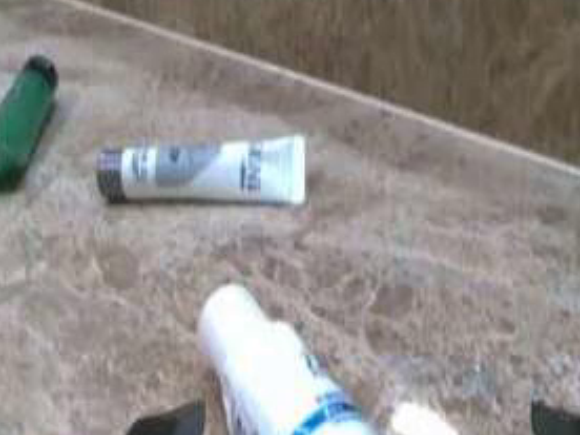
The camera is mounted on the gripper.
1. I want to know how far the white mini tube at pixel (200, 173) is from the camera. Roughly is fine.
381 mm
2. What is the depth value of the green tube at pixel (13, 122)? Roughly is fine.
429 mm
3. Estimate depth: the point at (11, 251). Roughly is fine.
373 mm
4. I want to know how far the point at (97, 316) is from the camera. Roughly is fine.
331 mm
